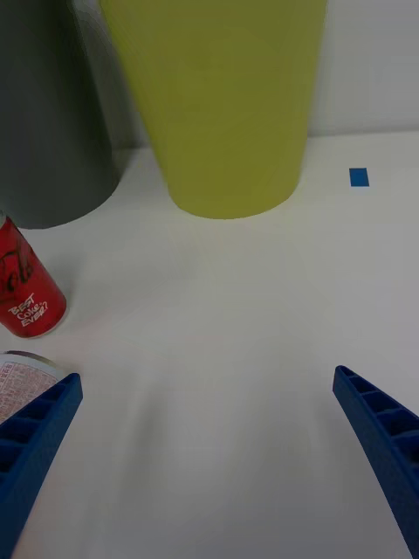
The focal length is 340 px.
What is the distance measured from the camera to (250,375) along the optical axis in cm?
24.4

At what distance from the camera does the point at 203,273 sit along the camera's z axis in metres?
0.318

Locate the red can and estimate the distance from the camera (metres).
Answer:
[26, 292], 0.259 metres

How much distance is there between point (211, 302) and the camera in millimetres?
293

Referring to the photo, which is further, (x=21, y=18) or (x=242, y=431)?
(x=21, y=18)

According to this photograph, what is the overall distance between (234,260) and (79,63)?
0.819ft

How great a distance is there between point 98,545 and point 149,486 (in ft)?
0.125

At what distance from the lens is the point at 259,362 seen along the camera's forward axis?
25.0cm

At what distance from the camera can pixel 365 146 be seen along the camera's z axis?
426 millimetres

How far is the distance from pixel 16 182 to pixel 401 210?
0.397m

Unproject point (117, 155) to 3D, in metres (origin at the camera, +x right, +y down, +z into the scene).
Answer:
(-0.135, -0.184, 0.505)

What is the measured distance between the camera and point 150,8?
0.226 metres

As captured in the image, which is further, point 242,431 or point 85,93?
point 85,93

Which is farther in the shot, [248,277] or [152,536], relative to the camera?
[248,277]

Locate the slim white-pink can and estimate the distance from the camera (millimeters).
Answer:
(23, 377), 211 millimeters

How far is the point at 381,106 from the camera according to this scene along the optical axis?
0.424 metres

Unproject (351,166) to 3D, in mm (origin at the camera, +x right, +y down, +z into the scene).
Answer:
(168, -134, 401)

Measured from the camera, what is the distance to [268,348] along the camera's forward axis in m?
0.256

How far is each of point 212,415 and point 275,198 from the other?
23.1 cm
